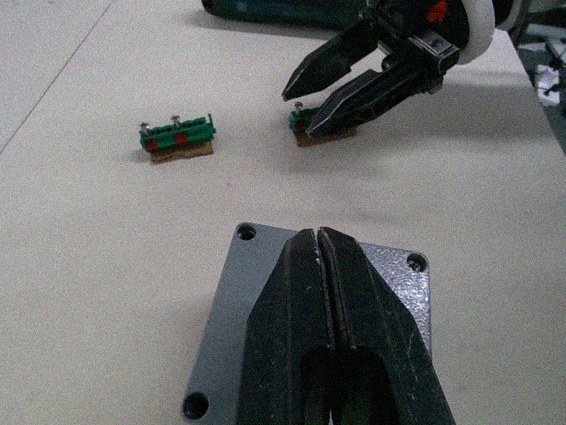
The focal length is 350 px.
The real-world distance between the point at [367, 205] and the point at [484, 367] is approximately 10.3 cm.
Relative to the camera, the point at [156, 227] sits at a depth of 20.4 cm.
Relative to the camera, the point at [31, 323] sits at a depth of 17.0 cm.
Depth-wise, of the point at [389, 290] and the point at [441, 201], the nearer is the point at [389, 290].
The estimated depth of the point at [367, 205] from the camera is 21.4 cm.
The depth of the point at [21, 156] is 23.9 cm.
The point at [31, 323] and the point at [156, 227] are 7.6 cm apart.
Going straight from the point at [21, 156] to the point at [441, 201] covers 28.3 cm.
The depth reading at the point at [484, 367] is 15.9 cm.
